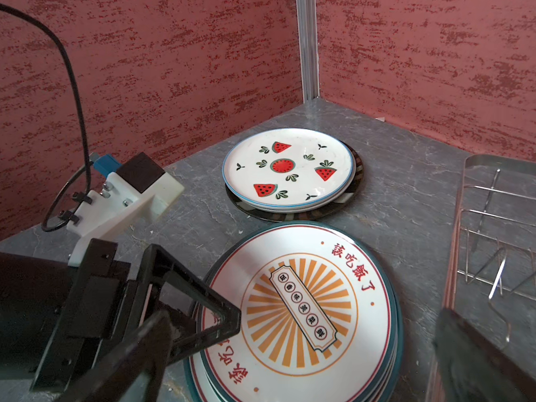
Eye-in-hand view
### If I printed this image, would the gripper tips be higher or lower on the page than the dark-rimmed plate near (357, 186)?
Lower.

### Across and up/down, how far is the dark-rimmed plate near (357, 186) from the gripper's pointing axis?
Right by 0.091m and down by 0.105m.

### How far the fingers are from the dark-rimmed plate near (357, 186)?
Around 0.316m.

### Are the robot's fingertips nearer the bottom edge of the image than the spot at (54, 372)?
No.

